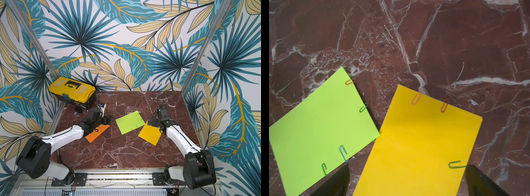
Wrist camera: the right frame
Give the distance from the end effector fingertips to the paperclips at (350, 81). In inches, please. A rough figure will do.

approx. 8 in

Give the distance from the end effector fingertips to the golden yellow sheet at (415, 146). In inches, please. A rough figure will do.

approx. 4 in

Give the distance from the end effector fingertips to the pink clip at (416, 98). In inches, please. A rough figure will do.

approx. 5 in

